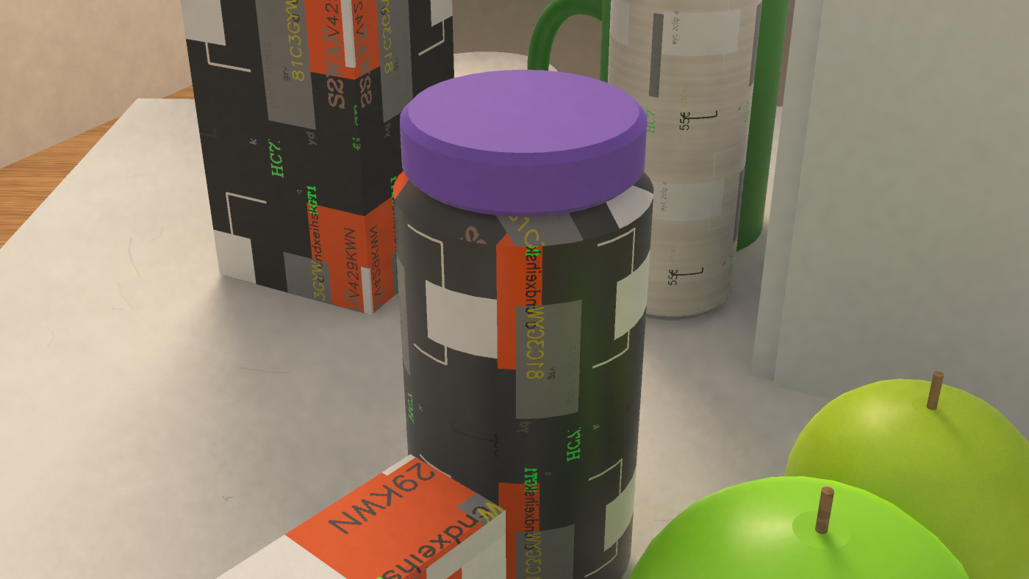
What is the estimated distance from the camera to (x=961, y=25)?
33.3cm

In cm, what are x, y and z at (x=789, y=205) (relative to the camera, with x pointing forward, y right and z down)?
(38.4, 9.1, -2.8)

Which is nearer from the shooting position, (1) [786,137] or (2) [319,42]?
(1) [786,137]

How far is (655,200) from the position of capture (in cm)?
42.6

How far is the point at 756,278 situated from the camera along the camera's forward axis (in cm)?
48.3

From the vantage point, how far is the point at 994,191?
35.1 centimetres

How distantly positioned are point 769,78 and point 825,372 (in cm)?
13.4

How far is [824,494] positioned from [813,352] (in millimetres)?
176

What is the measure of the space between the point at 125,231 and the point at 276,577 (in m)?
0.334

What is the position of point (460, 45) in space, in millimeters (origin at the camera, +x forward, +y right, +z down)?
(816, -38, -171)

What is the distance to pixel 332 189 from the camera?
1.430ft

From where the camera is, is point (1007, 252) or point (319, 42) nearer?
point (1007, 252)

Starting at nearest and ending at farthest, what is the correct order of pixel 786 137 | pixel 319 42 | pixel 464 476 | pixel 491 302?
1. pixel 491 302
2. pixel 464 476
3. pixel 786 137
4. pixel 319 42

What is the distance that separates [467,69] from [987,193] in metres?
0.315

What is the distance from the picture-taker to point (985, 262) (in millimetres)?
362

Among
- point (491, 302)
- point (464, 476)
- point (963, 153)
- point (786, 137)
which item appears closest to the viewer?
point (491, 302)

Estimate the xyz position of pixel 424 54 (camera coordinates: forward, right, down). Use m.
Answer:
(0.448, -0.035, -0.090)

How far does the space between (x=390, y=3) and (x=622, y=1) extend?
0.274 feet

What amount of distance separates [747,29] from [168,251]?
262mm

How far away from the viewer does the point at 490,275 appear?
25.7 centimetres

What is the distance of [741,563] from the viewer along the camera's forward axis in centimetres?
23.2

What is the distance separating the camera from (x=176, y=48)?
3201 mm

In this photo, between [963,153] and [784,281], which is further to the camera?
[784,281]
